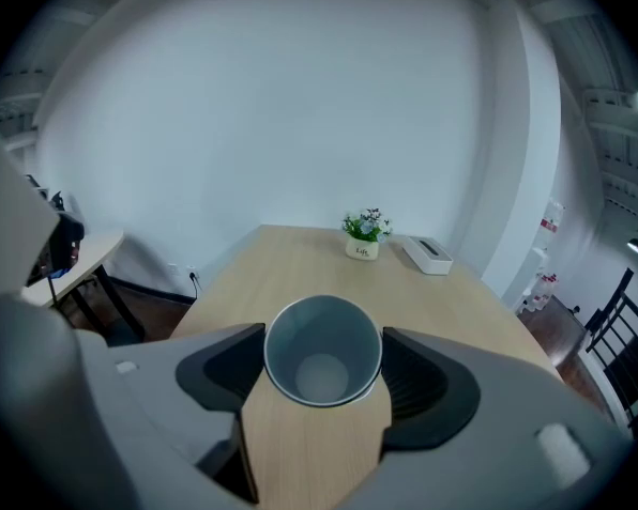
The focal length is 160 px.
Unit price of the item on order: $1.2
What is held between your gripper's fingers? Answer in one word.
Cup

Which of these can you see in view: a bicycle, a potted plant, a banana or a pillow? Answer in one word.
Plant

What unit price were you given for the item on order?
The unit price given is $1.2.

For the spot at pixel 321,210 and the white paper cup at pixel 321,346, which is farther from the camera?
The spot at pixel 321,210 is deeper.

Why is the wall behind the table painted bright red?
The wall behind the table is actually white, not red.

